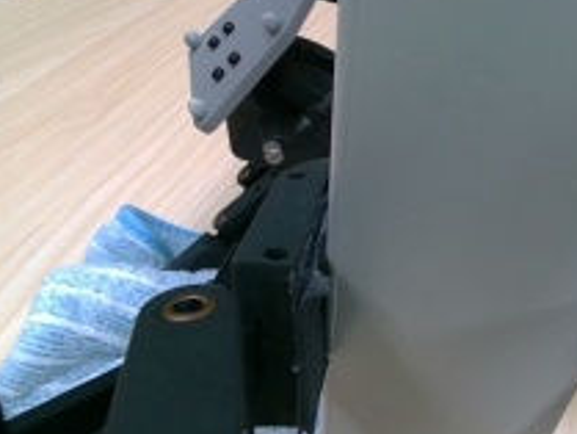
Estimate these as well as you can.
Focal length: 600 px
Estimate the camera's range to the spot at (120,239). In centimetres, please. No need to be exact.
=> 29 centimetres
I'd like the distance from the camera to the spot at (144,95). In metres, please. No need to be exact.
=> 0.44 metres
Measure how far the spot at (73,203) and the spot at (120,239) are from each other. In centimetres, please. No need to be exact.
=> 9 centimetres
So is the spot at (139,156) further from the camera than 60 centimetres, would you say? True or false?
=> false
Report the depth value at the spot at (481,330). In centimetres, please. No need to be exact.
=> 8 centimetres
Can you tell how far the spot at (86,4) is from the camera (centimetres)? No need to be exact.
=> 54 centimetres
